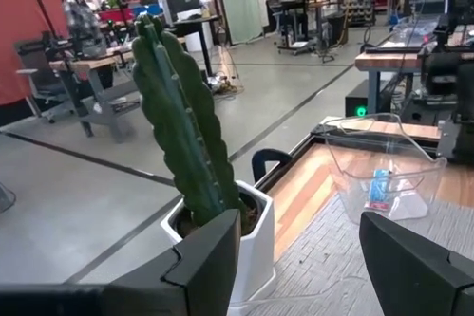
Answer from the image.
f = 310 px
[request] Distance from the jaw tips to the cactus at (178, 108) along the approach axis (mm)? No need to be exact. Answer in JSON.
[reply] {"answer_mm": 199}
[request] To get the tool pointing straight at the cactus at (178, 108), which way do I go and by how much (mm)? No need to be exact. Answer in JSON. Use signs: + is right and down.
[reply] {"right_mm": -107, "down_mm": -14}
